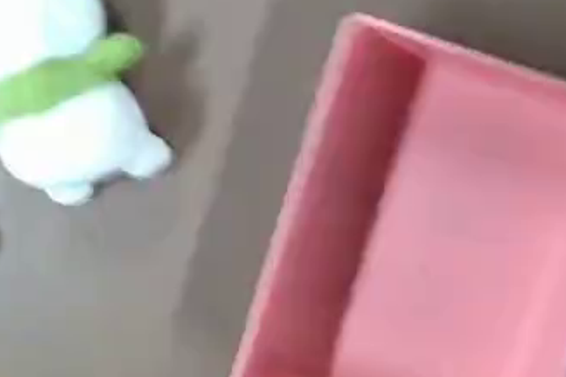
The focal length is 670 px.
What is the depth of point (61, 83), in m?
0.493
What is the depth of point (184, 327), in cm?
59.3
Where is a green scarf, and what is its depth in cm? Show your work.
Pixel: (52, 82)
Edges: (36, 66), (53, 106)
Span in the image = sqrt((53 - 36)^2 + (106 - 66)^2) = 43 px
Actual span ≈ 3.2 cm
Depth = focal length * actual span / span in the image = 670 * 3.2 / 43 = 49.9 cm
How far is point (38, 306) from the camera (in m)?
0.593
